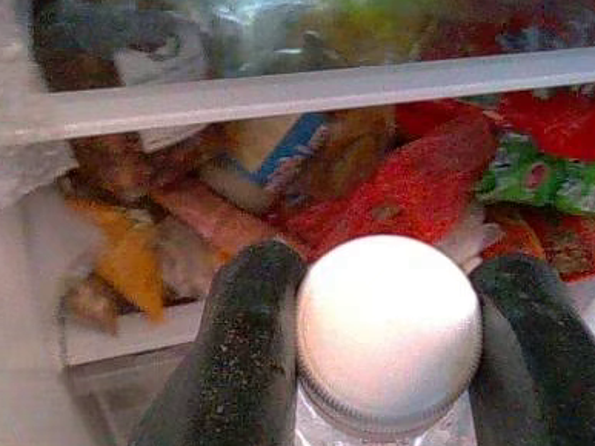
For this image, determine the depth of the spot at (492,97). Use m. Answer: Estimated at 0.495 m.
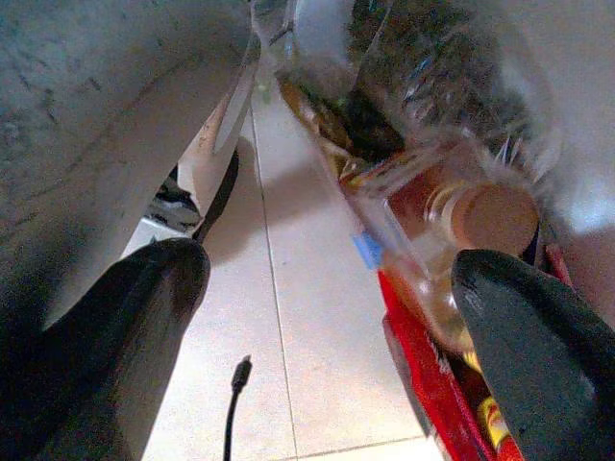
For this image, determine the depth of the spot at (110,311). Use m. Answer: Estimated at 0.064 m.
